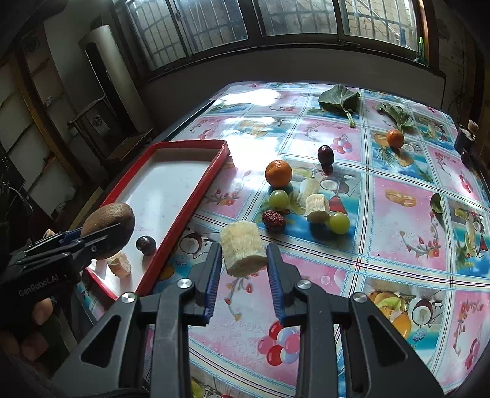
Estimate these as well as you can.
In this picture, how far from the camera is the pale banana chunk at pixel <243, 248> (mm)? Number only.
107

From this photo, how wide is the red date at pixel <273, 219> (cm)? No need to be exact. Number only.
3

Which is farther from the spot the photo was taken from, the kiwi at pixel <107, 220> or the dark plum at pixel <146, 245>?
dark plum

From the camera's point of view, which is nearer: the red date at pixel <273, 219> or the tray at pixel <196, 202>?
red date

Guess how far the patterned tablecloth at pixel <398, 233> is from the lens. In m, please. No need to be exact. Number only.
0.16

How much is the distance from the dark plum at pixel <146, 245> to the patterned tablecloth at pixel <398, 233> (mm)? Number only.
310

